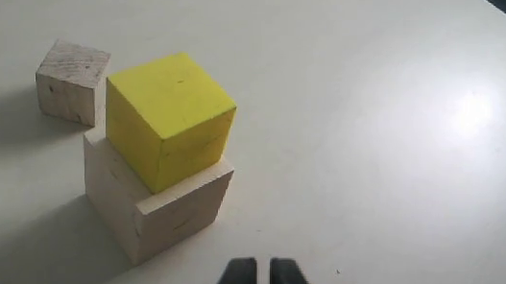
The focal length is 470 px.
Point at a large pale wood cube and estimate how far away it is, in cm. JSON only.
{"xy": [164, 208], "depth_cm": 32.5}
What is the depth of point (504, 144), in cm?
59.9
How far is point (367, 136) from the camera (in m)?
0.539
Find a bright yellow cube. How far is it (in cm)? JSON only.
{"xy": [168, 121], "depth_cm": 28.7}
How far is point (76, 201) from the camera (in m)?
0.392
